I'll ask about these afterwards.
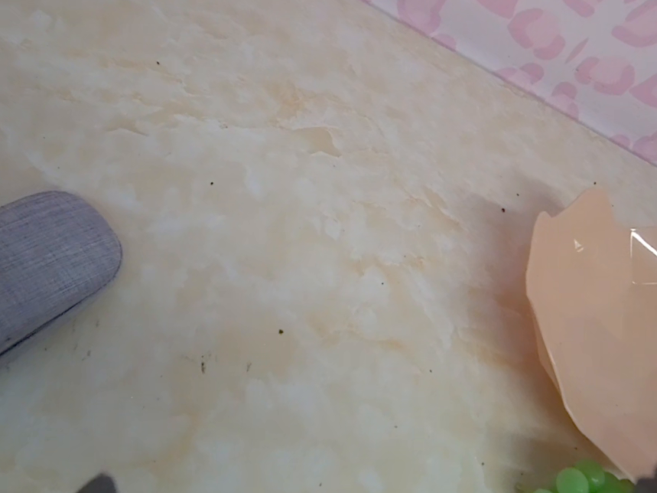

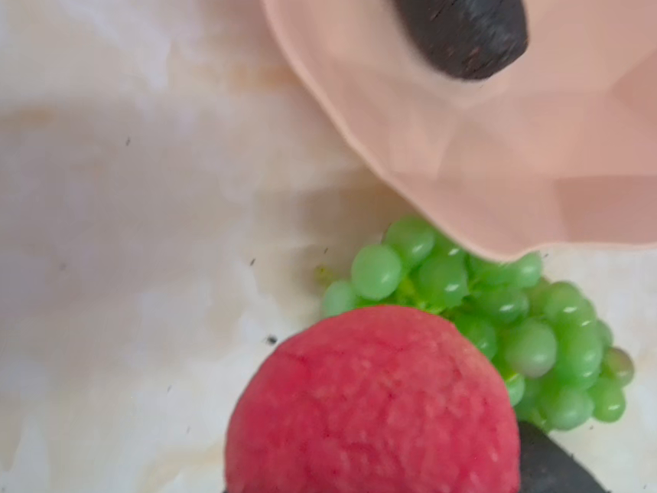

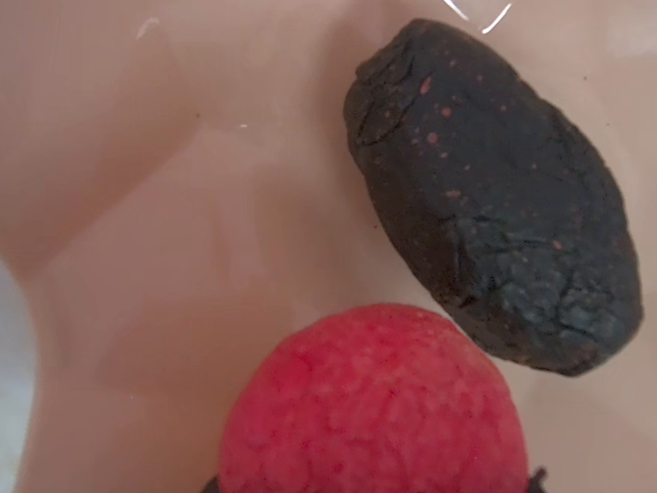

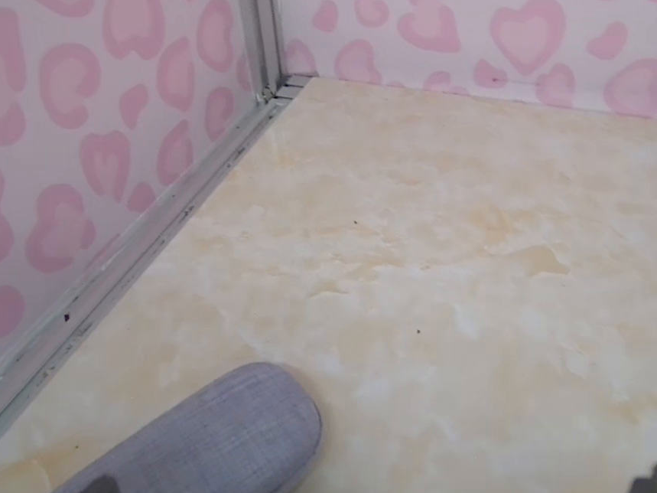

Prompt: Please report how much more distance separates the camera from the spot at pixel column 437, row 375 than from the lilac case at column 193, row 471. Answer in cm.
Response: 6.3

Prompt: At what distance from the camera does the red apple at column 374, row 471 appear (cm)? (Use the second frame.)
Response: 7.7

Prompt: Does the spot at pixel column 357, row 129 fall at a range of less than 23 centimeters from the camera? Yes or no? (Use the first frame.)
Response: No.

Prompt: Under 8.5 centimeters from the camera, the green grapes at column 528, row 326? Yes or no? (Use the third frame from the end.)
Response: No.

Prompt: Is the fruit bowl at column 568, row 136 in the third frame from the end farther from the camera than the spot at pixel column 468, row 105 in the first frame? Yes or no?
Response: No.

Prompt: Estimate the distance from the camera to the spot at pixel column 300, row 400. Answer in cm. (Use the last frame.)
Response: 25.8

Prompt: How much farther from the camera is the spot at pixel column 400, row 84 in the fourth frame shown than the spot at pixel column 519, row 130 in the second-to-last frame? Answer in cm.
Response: 48.0

